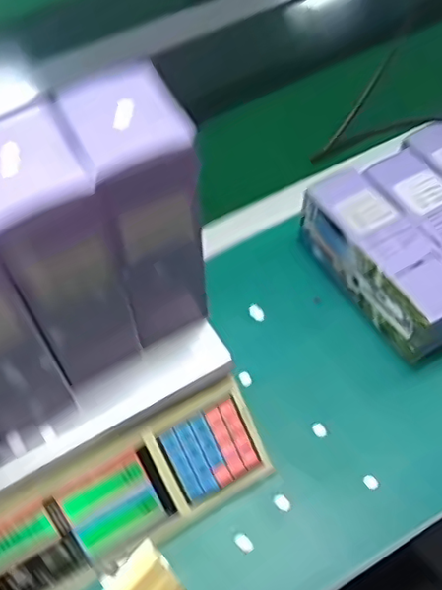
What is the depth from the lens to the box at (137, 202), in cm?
42.7
